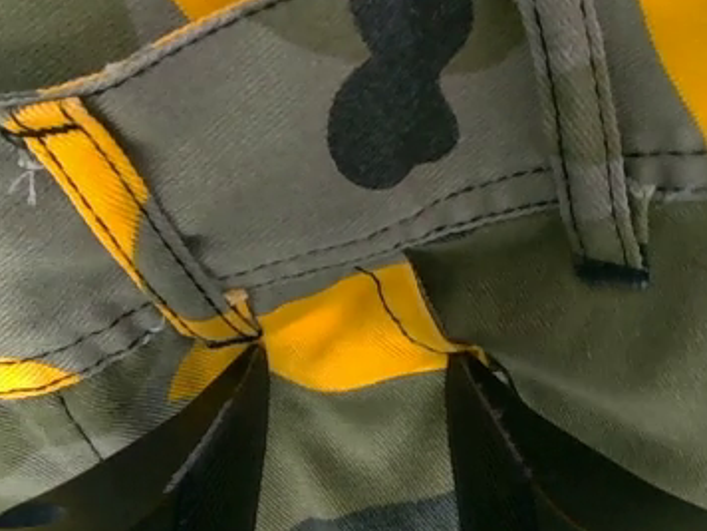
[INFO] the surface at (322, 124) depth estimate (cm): 11.0
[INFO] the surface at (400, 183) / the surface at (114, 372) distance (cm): 5.6
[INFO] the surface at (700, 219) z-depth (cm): 12.0
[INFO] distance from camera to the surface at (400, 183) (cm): 11.8
